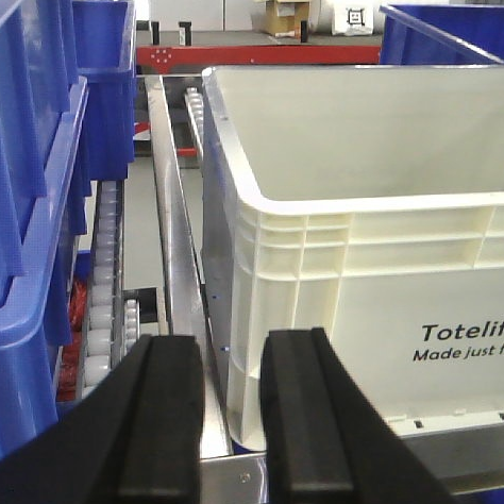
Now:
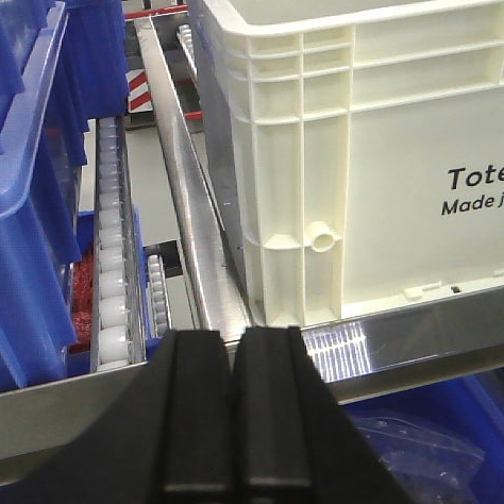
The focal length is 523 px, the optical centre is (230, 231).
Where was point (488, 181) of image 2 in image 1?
[457, 337]
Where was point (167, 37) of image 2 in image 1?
[174, 96]
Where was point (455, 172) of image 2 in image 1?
[428, 328]
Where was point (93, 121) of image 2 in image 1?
[96, 181]
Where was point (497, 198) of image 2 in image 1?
[463, 351]
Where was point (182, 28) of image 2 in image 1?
[190, 90]
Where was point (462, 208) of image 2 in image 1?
[431, 357]
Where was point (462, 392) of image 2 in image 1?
hidden
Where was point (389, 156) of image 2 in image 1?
[372, 312]
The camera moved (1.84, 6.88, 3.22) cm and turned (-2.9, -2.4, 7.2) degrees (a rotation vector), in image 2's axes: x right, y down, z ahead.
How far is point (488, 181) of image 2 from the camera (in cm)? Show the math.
Same point in image 1: (457, 337)
Lens distortion: small
Without the rotation = (457, 337) rotated by (2.9, 2.4, -7.2) degrees = (492, 281)
Disparity in y = 281 − 181 = 100 px
Pixels from centre = 281 − 231 = 50 px
Depth = (focal length × move down − pixels from centre × move ahead) / disparity = (523 × 6.88 − 50 × 3.22) / 100 = (3598.24 − 161) / 100 = 3437.24 / 100 = 34.4 cm
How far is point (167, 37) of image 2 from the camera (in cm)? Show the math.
Same point in image 1: (174, 96)
Lens distortion: small
Without the rotation = (174, 96) rotated by (2.9, 2.4, -7.2) degrees = (177, 75)
Disparity in y = 75 − 37 = 38 px
Pixels from centre = 75 − 231 = -156 px
Depth = (focal length × move down − pixels from centre × move ahead) / disparity = (523 × 6.88 − (-156) × 3.22) / 38 = (3598.24 − (-502.32)) / 38 = 4100.56 / 38 = 107.9 cm
